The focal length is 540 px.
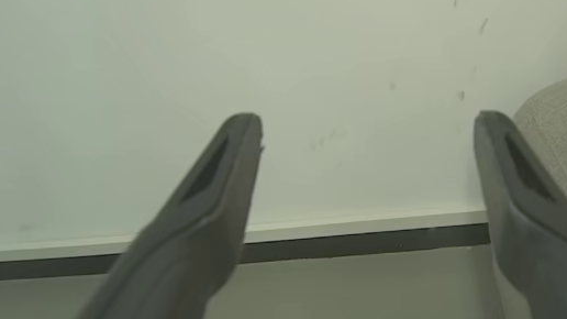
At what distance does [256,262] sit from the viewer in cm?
85.9

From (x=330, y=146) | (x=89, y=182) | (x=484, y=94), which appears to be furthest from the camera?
(x=89, y=182)

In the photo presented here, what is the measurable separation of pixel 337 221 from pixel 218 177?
2.318ft

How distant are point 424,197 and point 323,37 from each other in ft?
0.89

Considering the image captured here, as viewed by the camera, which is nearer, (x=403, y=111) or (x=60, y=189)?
(x=403, y=111)

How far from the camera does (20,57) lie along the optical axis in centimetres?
75.2

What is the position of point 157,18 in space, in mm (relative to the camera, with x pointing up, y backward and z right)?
(175, -686, -152)

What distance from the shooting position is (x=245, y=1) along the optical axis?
2.137ft

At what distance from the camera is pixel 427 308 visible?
0.71 metres

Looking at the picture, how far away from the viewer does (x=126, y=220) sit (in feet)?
2.83

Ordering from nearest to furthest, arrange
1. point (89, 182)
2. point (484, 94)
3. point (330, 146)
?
point (484, 94), point (330, 146), point (89, 182)

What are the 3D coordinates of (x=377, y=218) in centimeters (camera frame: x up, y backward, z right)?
(-8.5, -77.8, 13.7)

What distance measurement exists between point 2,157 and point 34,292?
226 mm

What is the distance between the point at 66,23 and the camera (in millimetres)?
714

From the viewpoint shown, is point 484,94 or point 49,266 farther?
point 49,266

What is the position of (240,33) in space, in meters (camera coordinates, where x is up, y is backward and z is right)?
(0.157, -0.674, -0.052)

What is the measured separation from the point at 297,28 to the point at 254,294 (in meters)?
0.39

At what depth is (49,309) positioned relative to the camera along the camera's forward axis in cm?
88.8

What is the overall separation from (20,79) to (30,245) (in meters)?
0.29

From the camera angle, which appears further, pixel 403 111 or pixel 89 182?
pixel 89 182

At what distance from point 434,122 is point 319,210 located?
0.714 feet

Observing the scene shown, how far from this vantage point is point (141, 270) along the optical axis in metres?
0.08

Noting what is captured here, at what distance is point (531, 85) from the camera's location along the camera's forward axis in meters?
0.63
